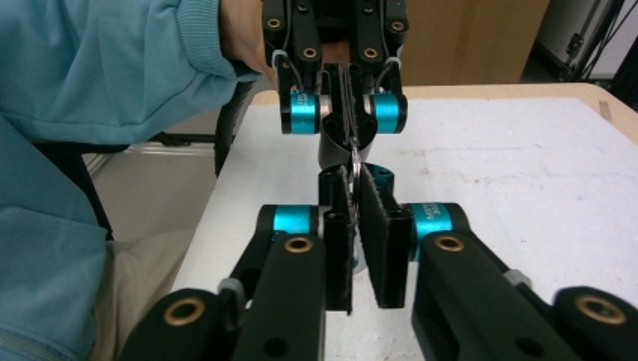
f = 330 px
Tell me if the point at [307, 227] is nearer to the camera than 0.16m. Yes.
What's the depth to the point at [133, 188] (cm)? Approx. 151.3cm.
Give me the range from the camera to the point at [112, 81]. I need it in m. Approx. 0.318m.
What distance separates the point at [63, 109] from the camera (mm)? Approx. 331mm.
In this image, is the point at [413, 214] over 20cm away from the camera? No.
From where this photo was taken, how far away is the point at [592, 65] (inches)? Approx. 42.7in.
